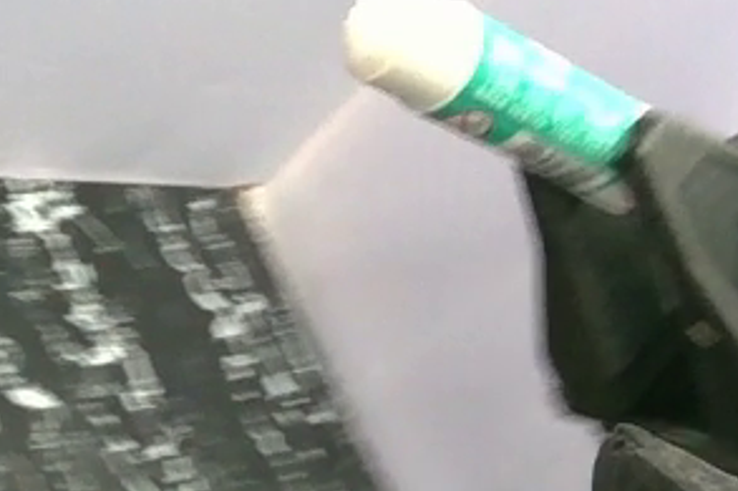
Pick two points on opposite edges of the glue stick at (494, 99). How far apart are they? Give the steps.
Real size ≈ 1.8 cm
Edges: (475, 137), (527, 39)
Apparent size = √((527 - 475)² + (137 - 39)²) = 111 px
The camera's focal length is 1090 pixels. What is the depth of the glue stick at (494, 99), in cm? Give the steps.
Distance from the camera = focal length × real size / apparent size = 1090 × 1.8 / 111 = 17.7 cm
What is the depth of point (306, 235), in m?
1.020
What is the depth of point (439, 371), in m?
0.938
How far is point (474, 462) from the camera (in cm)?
92.0
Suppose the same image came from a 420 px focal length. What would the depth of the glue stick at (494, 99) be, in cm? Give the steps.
Distance from the camera = focal length × real size / apparent size = 420 × 1.8 / 111 = 6.8 cm
